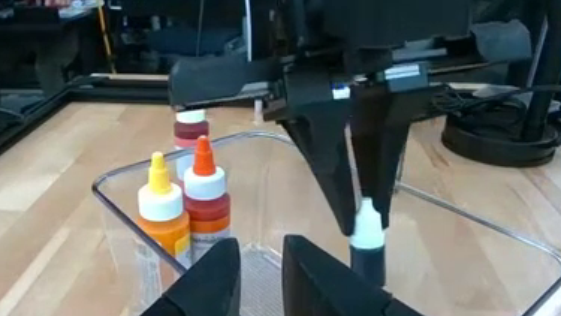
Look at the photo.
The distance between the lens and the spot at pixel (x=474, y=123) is 638 millimetres.
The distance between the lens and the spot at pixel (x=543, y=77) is 581 millimetres.
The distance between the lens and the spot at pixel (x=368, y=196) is 266 millimetres.
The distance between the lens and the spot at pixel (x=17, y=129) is 607 millimetres.
